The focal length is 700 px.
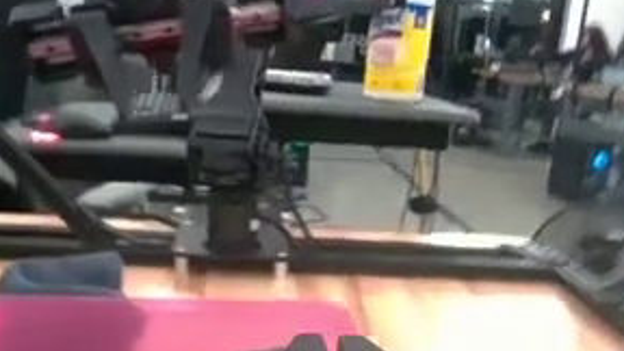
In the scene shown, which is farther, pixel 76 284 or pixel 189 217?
pixel 189 217

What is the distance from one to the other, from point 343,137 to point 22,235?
1.733 feet

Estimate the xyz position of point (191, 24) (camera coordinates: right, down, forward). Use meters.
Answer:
(-0.077, -0.094, 0.452)

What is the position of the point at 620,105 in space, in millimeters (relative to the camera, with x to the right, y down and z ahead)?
(1936, -429, 4601)

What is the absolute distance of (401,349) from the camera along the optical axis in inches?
23.55

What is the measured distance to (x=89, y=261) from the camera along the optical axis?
0.61 metres

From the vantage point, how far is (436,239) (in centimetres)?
88.8

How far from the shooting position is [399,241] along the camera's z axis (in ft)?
2.83

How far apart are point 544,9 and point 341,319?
517.7 cm

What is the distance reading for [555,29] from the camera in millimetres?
5246

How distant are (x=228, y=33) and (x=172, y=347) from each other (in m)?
0.22

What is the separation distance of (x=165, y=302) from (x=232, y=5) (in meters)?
0.21

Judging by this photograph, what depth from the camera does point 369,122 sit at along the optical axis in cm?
112.2

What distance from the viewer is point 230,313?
19.53 inches

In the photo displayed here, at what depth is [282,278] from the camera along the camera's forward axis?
74.6cm

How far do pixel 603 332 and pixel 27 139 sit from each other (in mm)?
847

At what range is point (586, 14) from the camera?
203.82 inches

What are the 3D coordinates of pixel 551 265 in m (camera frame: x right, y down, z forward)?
(0.273, 0.105, 0.817)

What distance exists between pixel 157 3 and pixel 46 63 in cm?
9.0
